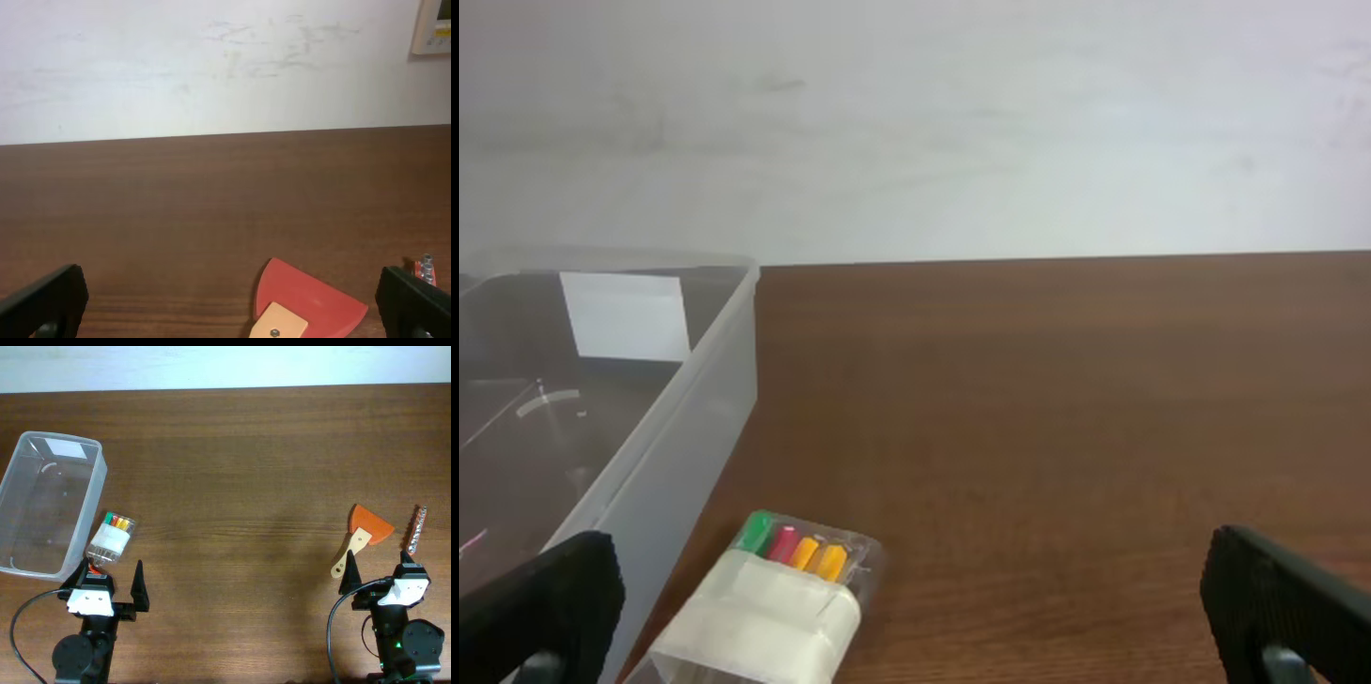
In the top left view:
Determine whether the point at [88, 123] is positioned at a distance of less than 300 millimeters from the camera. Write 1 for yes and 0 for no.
0

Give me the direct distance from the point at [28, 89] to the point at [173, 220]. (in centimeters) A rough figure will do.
Roughly 44 centimeters in a straight line.

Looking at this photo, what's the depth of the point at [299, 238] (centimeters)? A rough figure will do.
Around 35 centimeters.

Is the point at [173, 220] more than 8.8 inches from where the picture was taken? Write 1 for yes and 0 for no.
1

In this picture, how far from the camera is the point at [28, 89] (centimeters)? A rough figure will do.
Approximately 60 centimeters.

